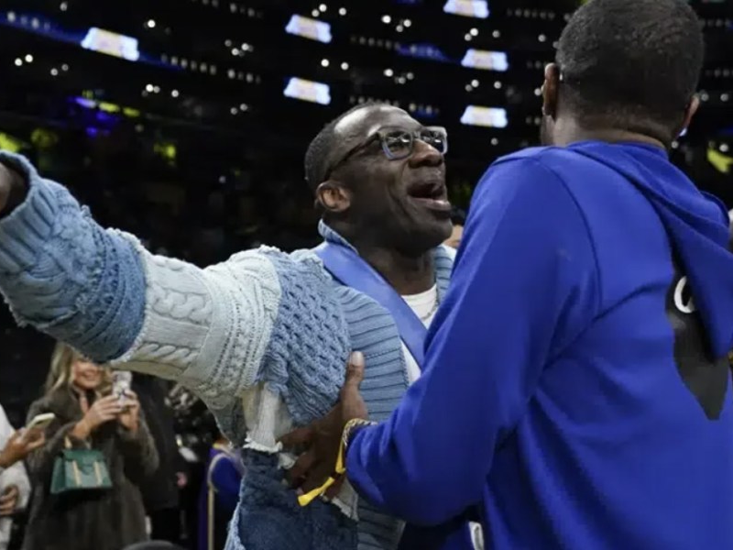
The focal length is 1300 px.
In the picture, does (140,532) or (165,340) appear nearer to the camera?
(165,340)

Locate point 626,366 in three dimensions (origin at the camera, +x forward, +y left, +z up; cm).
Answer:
(168, -34, -12)

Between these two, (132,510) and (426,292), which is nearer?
(426,292)

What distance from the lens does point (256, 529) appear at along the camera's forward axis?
2252mm

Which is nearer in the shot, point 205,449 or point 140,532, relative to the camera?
point 140,532

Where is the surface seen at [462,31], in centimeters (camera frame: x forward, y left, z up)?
(2676, -197, 501)

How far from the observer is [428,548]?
1.87m

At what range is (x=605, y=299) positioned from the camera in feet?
5.50

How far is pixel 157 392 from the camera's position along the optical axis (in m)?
6.01

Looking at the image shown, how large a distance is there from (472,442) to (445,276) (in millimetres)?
1156

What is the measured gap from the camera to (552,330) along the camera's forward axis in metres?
1.66

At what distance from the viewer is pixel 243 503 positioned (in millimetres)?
2306

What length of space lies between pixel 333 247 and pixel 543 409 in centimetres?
96

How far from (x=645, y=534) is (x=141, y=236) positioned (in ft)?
40.8

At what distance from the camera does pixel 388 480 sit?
1.71 m

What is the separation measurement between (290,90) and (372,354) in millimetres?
20092

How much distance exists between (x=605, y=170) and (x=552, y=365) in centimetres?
27

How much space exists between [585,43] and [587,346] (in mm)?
420

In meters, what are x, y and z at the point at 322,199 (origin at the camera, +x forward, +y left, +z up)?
(2.71, 0.09, 0.16)

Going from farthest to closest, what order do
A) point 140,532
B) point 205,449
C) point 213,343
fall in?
point 205,449, point 140,532, point 213,343

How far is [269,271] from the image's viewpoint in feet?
7.28

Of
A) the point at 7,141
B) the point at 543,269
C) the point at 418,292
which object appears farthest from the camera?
the point at 7,141

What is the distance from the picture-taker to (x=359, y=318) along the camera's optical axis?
7.65ft
